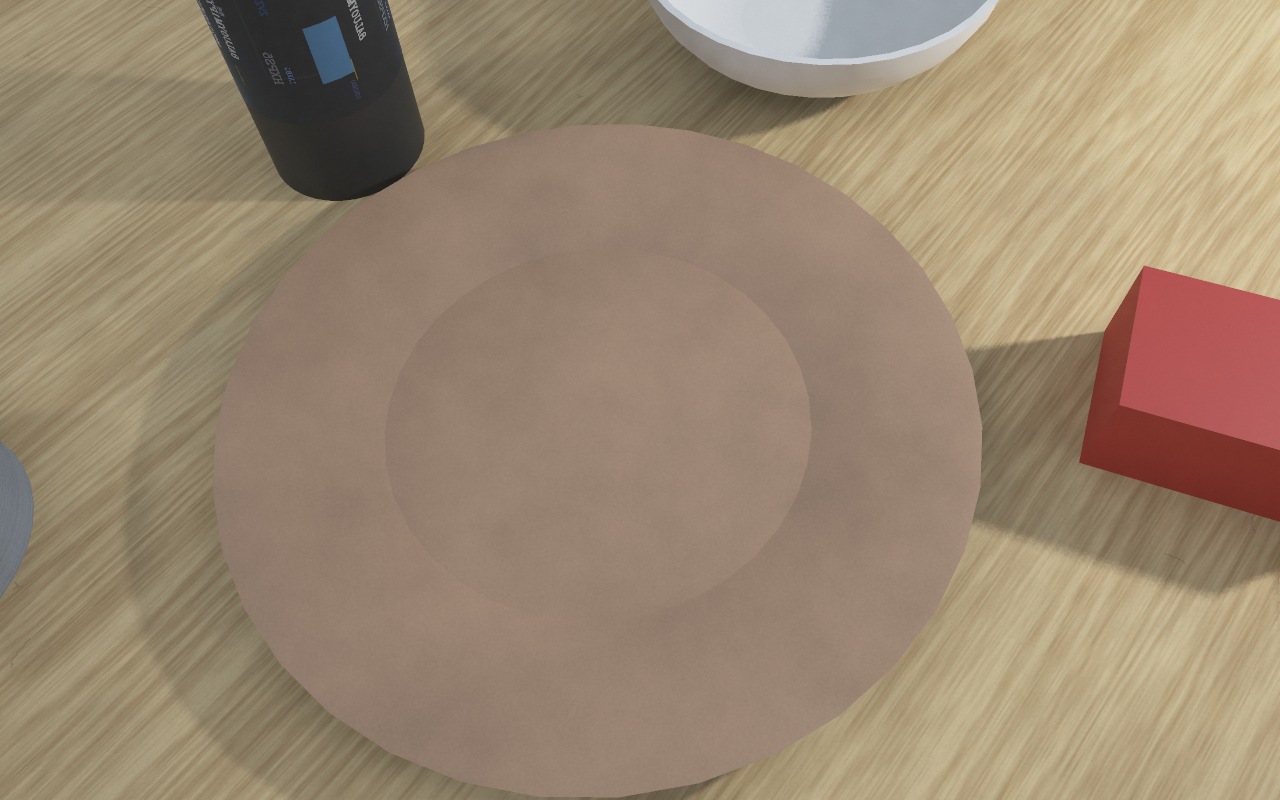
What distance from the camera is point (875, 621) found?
0.991 feet

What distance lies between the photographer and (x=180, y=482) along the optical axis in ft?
1.140

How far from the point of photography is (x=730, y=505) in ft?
1.090

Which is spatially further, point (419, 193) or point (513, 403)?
point (419, 193)

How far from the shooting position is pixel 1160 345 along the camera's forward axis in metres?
0.318

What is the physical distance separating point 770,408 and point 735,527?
44mm

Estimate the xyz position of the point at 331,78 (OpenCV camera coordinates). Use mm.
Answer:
(-104, -108, 359)

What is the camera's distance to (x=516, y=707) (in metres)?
0.295

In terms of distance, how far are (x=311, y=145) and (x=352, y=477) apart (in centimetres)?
12.7

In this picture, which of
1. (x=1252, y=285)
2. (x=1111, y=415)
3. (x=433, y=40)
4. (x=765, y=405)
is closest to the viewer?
(x=1111, y=415)

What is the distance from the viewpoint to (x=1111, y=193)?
39.6 centimetres

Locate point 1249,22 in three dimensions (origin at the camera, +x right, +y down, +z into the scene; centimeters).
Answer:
(25.2, -15.6, 44.0)

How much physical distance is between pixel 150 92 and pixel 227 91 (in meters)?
0.032

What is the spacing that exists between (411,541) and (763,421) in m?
0.118

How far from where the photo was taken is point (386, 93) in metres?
0.381

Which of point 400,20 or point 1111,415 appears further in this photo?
point 400,20

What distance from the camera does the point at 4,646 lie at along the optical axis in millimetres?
321
